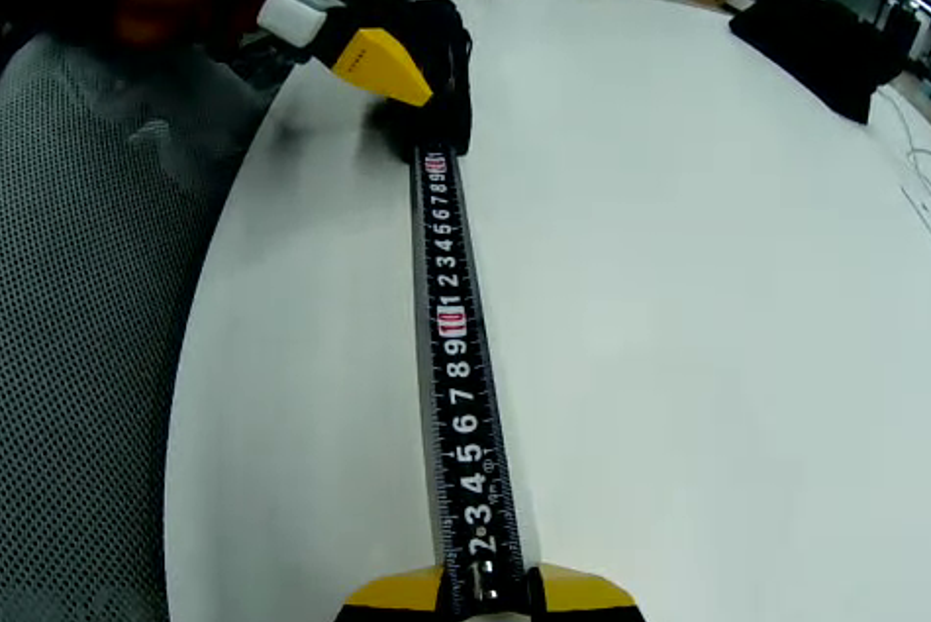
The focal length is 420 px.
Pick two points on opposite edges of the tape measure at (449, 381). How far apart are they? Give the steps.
Real span ~ 2.2 cm
Edge pixels: (422, 385), (490, 377)
Span in pixels = sqrt((490 - 422)**2 + (385 - 377)**2) = 68 px
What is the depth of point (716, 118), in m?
0.230
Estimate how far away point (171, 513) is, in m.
0.137
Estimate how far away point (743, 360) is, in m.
0.152
